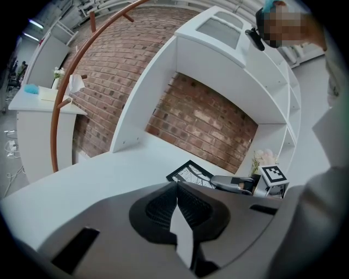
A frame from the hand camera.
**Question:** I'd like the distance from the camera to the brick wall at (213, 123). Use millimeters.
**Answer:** 545 millimeters

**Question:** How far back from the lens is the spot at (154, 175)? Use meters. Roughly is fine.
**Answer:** 0.27 meters

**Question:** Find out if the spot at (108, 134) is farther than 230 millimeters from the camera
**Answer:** yes

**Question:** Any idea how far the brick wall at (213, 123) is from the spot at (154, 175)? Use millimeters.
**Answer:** 503 millimeters

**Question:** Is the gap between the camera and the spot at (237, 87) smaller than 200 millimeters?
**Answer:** no

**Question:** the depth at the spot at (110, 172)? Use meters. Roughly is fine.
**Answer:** 0.18 meters

